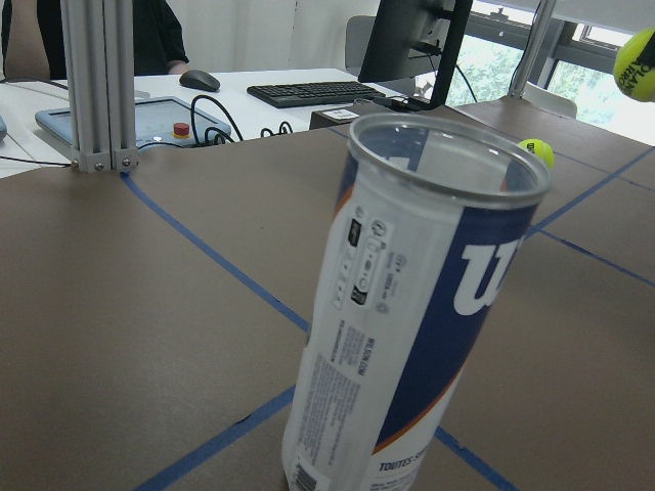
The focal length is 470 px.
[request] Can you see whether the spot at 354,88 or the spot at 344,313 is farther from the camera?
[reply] spot at 354,88
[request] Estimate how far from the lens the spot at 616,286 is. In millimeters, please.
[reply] 548
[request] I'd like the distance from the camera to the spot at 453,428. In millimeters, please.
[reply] 334
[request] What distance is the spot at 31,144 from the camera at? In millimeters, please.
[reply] 809
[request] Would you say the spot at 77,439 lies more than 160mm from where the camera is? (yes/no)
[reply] yes
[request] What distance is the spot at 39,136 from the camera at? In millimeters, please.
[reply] 840
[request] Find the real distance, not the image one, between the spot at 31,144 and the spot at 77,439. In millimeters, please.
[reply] 702
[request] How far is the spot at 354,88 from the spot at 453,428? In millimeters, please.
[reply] 1314
